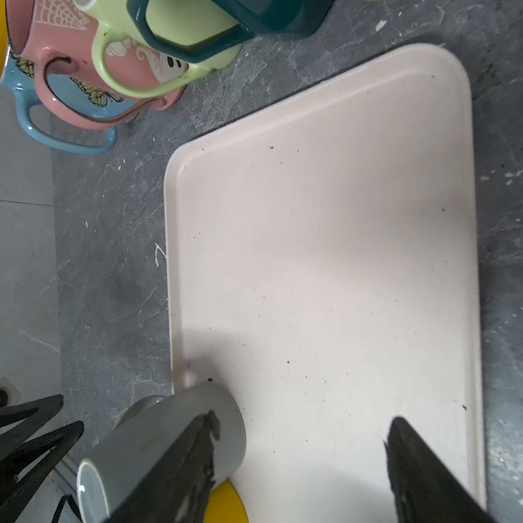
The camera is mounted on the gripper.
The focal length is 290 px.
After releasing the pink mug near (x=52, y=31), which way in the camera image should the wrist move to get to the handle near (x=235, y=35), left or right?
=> right
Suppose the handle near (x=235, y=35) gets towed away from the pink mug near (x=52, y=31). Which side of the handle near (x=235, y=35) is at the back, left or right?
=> left
